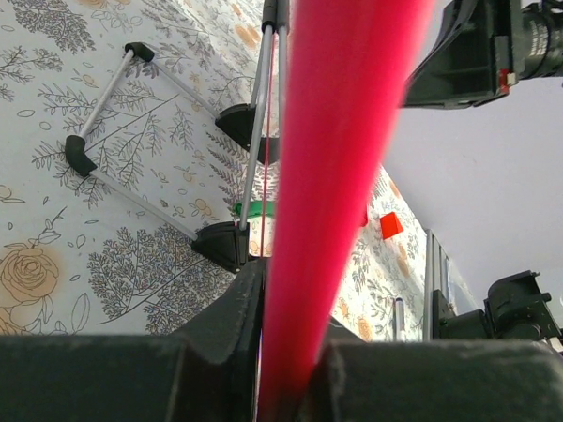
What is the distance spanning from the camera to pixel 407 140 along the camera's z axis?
31.62 inches

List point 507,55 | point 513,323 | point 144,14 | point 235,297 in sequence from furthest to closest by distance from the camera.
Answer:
point 513,323 → point 144,14 → point 507,55 → point 235,297

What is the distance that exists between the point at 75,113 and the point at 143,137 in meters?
0.05

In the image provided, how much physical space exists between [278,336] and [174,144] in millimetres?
283

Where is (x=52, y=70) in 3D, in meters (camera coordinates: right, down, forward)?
(-0.148, -0.090, 0.257)

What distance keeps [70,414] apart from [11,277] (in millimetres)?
186

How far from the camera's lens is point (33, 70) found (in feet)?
0.80

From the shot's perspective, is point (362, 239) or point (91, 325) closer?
point (91, 325)

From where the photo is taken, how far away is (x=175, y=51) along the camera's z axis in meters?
0.39

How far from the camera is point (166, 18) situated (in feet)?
1.33

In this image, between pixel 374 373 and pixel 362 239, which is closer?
pixel 374 373

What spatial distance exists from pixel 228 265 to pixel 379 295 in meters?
0.27

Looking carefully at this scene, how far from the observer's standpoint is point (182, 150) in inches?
12.84

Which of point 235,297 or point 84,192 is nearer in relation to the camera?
point 235,297

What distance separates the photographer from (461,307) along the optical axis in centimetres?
78.4

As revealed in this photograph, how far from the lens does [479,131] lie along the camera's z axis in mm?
760

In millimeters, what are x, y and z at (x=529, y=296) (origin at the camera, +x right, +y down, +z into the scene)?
(322, 112, 524)

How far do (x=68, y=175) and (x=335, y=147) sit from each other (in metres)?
0.23

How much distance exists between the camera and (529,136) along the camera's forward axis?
0.74m

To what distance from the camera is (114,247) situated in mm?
232

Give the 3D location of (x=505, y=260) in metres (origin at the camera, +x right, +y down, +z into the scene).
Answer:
(0.469, 0.104, 0.849)

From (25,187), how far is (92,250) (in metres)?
0.05

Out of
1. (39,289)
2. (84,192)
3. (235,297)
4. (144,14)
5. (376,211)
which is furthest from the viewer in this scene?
(376,211)
